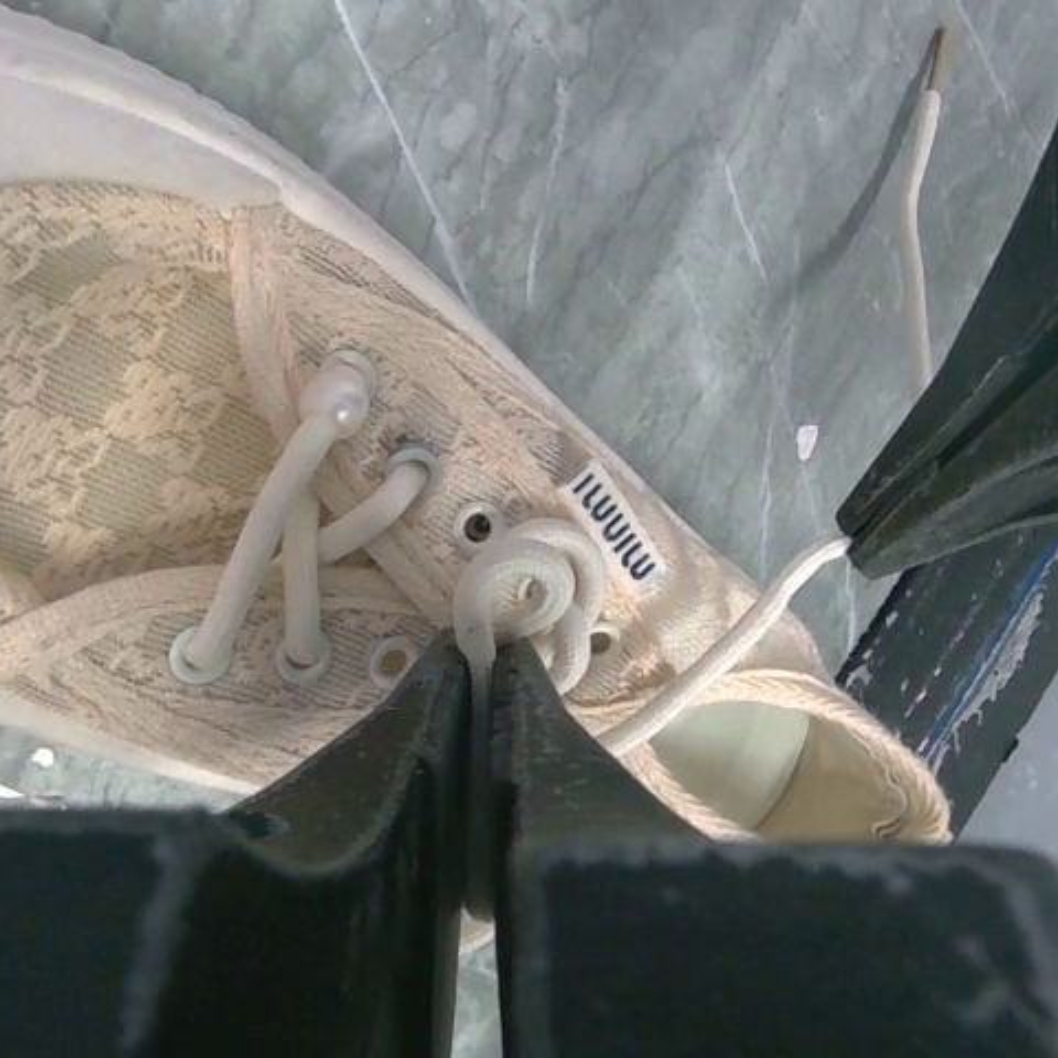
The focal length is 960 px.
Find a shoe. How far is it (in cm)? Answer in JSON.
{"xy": [25, 358], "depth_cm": 12.4}
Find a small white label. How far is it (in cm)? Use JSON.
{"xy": [602, 512], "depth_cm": 16.0}
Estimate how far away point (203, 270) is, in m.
0.13
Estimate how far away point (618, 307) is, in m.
0.22
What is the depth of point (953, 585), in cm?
32.7
